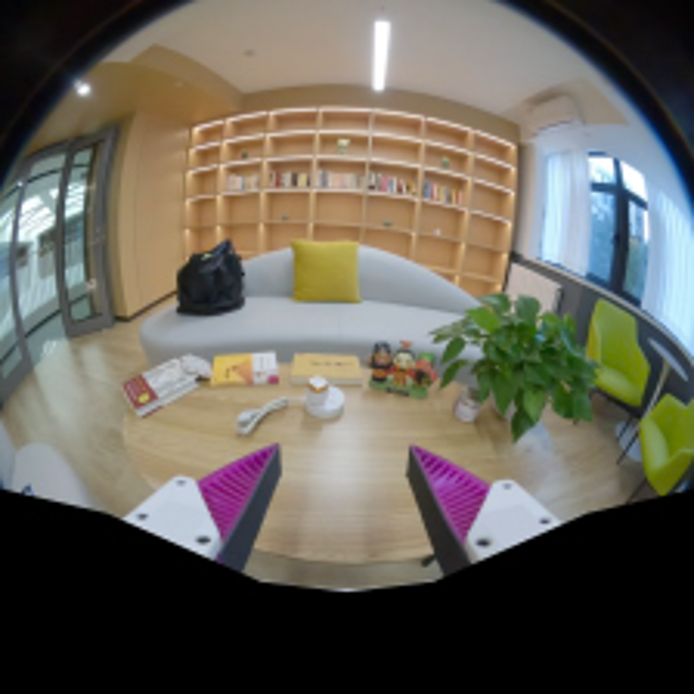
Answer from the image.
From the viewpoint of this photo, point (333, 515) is 15.5 in away.
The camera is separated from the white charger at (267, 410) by 23.7 in.
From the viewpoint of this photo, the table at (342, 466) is 19.8 in away.
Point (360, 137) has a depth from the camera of 88.1 in.
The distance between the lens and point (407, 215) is 106.7 in.
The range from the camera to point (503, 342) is 20.8 in.
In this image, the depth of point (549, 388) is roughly 17.2 in.
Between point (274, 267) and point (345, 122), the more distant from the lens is point (345, 122).
